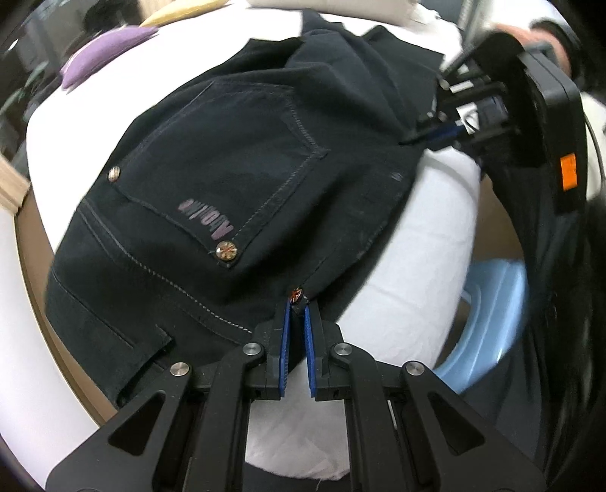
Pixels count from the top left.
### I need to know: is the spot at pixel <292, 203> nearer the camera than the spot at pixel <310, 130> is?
yes

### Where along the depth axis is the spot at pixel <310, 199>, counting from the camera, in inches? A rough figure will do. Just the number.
5

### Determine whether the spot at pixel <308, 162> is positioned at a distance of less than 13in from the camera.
yes

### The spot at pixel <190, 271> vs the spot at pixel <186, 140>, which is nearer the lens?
spot at pixel <190, 271>

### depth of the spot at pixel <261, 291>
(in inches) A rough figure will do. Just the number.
5

